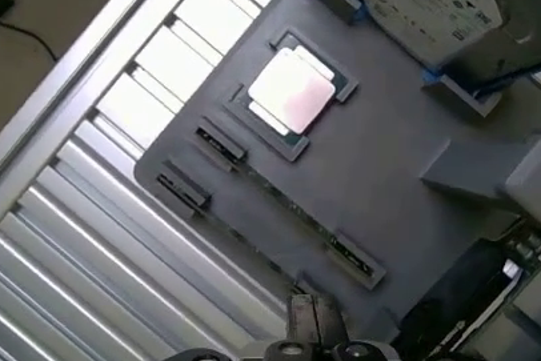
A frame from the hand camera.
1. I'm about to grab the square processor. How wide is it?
4.3 cm
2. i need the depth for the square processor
31.7 cm
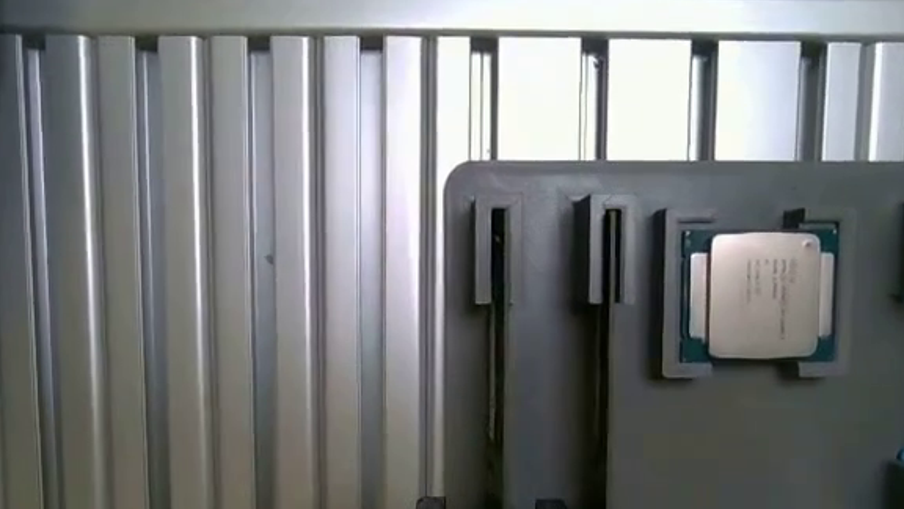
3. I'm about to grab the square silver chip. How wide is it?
3.8 cm
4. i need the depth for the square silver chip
20.6 cm
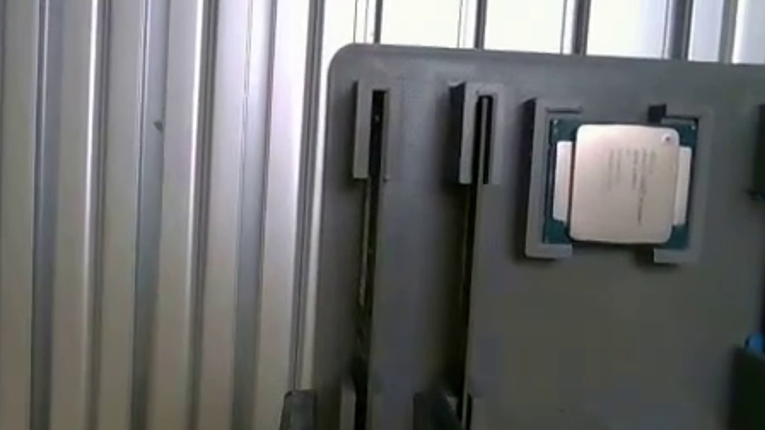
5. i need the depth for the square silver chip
24.0 cm
